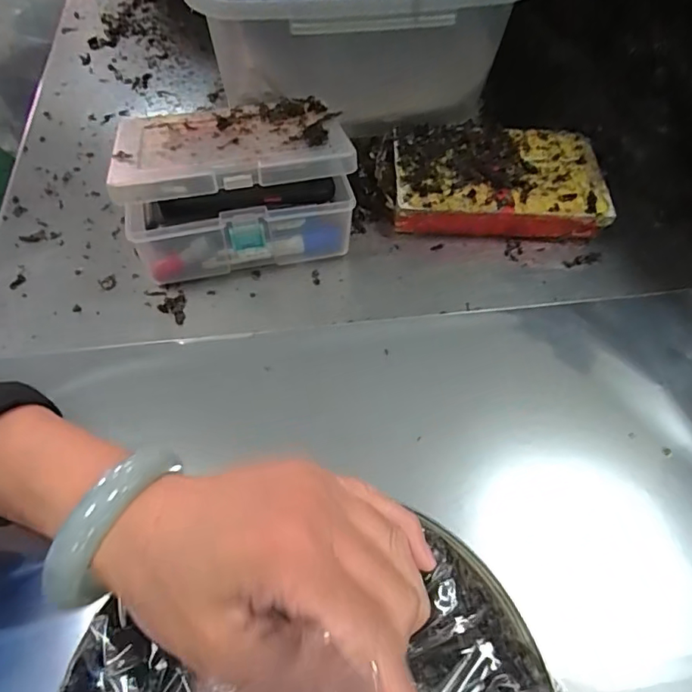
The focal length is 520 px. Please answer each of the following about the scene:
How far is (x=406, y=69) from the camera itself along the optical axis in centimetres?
48.0

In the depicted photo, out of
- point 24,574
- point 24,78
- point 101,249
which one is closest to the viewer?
point 24,574

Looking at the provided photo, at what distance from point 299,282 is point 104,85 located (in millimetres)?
411

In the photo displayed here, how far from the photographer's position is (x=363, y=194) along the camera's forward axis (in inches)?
19.48

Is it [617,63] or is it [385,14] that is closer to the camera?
[385,14]

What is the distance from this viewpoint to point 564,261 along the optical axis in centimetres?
46.2

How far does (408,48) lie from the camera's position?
0.455m

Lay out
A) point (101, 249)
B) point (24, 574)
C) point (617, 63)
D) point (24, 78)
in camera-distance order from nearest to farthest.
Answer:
point (24, 574)
point (101, 249)
point (617, 63)
point (24, 78)

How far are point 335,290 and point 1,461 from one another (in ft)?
0.917

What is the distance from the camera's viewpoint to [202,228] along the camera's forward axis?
399mm

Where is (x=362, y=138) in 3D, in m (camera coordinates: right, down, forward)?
(0.017, -0.221, 0.556)

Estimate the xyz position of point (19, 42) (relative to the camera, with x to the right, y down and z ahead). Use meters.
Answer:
(-0.730, -0.679, 1.165)

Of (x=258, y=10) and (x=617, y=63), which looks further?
(x=617, y=63)

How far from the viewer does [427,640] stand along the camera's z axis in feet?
0.700

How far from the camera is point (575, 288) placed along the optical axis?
1.456 feet

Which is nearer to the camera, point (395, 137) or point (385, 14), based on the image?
point (385, 14)

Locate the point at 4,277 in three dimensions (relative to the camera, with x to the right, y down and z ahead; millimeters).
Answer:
(-298, -60, 454)

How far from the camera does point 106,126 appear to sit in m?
0.581

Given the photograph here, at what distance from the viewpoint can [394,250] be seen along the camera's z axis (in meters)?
0.471

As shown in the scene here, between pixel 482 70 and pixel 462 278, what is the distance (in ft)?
0.721

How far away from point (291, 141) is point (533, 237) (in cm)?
23.0

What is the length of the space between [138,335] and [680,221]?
49.5cm

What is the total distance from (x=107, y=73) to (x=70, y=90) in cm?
5.0
